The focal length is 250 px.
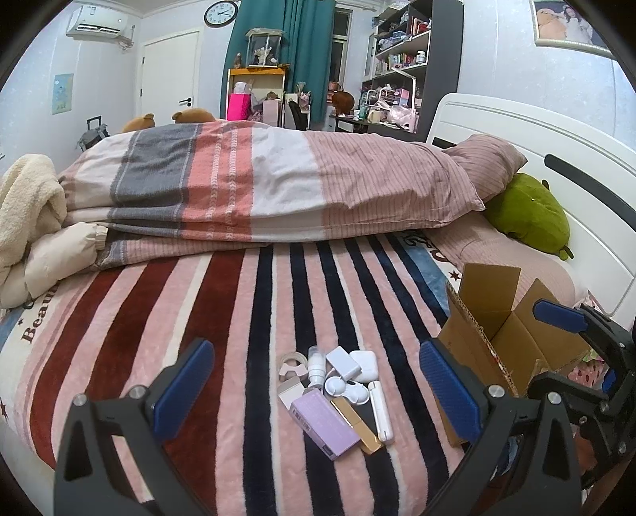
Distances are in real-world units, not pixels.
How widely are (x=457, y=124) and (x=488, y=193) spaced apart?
778 millimetres

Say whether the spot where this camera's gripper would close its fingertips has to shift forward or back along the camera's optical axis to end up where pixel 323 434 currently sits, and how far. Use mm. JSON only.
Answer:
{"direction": "forward", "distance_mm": 93}

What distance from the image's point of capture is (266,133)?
59.6cm

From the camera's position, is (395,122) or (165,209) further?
(395,122)

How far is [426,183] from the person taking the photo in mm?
549

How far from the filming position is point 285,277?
18.99 inches

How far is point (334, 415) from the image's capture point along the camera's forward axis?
0.244m

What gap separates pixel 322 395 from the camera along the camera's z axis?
0.265 meters

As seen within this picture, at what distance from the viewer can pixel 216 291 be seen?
0.420 meters

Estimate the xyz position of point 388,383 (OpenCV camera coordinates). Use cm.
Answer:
(10.1, 16.4, 30.9)

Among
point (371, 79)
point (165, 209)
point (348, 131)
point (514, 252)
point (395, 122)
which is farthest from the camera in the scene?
point (371, 79)

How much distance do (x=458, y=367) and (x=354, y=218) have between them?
49.7 cm

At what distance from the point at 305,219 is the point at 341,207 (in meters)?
0.086

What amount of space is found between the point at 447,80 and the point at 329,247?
1.474m

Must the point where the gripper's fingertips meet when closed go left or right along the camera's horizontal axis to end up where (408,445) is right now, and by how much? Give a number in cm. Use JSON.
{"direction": "right", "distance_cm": 11.4}

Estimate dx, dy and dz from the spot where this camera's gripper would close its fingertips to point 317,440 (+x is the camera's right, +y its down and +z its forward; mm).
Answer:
(0, 158, 94)

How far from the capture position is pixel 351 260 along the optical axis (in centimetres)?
55.9

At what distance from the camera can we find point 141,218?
42.5 centimetres

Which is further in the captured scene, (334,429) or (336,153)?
(336,153)

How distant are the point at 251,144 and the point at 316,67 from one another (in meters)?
2.389

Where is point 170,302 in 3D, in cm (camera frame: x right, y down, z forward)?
(-26.1, 6.0, 37.6)

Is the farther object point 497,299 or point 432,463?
point 497,299

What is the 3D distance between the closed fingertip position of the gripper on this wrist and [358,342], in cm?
25.9

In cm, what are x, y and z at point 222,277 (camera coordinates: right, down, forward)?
(-18.7, 1.7, 45.5)

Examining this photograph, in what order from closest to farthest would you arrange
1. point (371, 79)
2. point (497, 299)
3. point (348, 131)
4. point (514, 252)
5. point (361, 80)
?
1. point (497, 299)
2. point (514, 252)
3. point (348, 131)
4. point (371, 79)
5. point (361, 80)

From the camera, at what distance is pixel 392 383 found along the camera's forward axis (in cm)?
31.0
